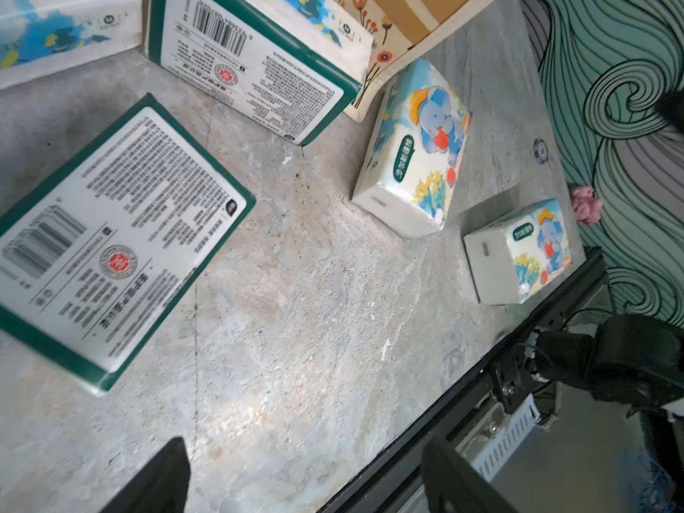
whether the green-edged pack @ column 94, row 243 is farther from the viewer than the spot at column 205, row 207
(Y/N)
N

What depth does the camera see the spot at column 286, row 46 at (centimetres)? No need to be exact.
20 cm

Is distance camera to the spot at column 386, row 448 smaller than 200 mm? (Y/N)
N

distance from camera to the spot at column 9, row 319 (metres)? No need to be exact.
0.13 m

